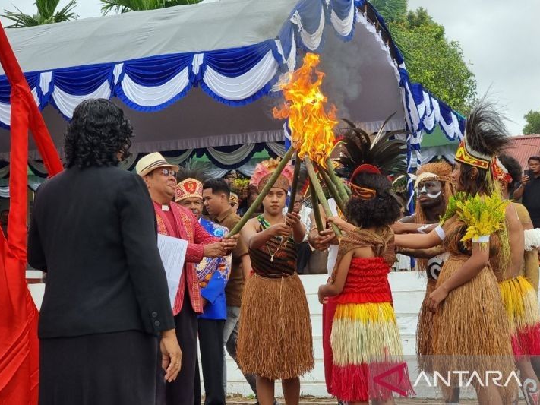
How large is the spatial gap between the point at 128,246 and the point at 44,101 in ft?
30.1

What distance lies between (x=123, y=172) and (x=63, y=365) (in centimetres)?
87

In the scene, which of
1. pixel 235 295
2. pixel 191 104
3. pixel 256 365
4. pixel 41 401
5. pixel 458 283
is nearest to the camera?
pixel 41 401

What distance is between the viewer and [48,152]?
4709 mm

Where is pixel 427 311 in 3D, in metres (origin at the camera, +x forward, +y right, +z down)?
(5.21, 1.04, 0.72)

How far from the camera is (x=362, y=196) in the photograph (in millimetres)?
5281

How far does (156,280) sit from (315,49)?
8.87 m

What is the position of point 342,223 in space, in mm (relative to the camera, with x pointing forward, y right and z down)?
(5266, 480, 136)

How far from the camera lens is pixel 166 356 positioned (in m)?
3.61

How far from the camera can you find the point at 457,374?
16.4 feet

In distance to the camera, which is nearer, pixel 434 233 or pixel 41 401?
pixel 41 401

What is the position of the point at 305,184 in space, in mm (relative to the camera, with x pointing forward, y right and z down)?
(6248, 282, -144)

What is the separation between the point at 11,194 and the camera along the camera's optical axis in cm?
450

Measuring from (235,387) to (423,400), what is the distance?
3091mm

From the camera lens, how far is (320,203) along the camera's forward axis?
5.37 meters

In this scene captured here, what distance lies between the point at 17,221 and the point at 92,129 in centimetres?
120

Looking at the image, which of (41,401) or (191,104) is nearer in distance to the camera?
(41,401)

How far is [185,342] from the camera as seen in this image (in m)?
5.26

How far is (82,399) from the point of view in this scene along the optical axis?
11.0ft

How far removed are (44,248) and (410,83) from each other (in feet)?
37.8

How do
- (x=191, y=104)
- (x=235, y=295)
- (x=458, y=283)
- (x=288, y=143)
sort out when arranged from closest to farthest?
1. (x=458, y=283)
2. (x=235, y=295)
3. (x=288, y=143)
4. (x=191, y=104)

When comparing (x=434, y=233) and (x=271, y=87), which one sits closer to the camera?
(x=434, y=233)

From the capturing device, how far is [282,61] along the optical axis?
10.4 metres
